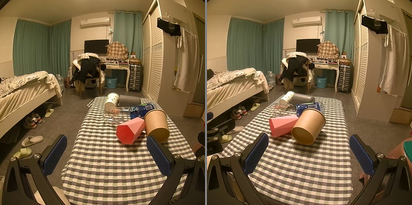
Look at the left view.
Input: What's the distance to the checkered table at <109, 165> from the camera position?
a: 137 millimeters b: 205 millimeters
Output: b
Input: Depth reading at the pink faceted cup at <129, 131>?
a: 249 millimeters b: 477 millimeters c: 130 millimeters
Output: a
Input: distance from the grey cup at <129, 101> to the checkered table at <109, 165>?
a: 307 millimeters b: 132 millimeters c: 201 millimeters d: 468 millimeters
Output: a
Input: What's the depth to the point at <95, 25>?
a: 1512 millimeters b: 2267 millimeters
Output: b
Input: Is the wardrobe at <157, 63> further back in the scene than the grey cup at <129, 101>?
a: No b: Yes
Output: b
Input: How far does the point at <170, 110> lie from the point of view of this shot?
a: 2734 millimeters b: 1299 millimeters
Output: b
